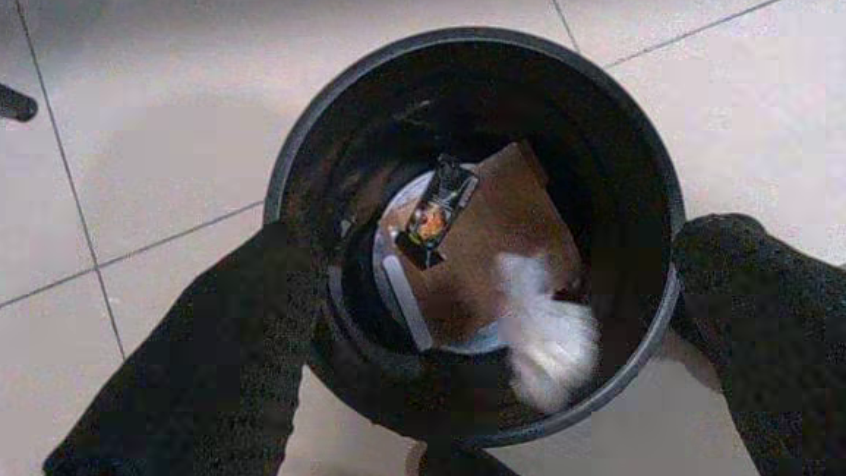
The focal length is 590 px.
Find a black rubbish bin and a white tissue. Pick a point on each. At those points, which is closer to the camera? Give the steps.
Black rubbish bin: pixel (466, 91), depth ≈ 42.9 cm
White tissue: pixel (549, 333), depth ≈ 51.0 cm
Compare the depths: 42.9 < 51.0
Closer to the camera: black rubbish bin
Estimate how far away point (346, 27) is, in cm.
62.5
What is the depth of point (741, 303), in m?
0.084
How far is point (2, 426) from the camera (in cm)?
56.5
